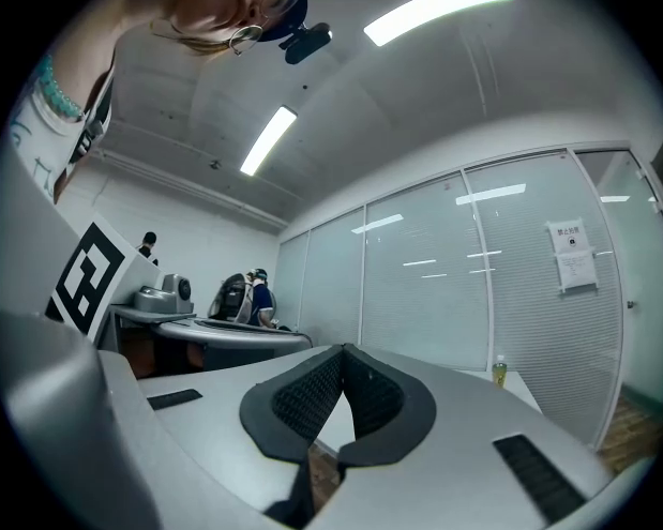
Seen from the camera, pixel (350, 157) lies at a depth of 2.3 meters.
Seen from the camera, of pixel (246, 214) and pixel (401, 348) the further one is pixel (246, 214).
Of pixel (398, 304) and pixel (356, 324), the camera is farther from pixel (356, 324).
The segment joining pixel (199, 314) and pixel (401, 348) has a length of 3.1 meters.
The distance from the camera to pixel (393, 229) is 1.5 meters.
The z-distance from the camera to pixel (199, 314) is 2.3 meters.
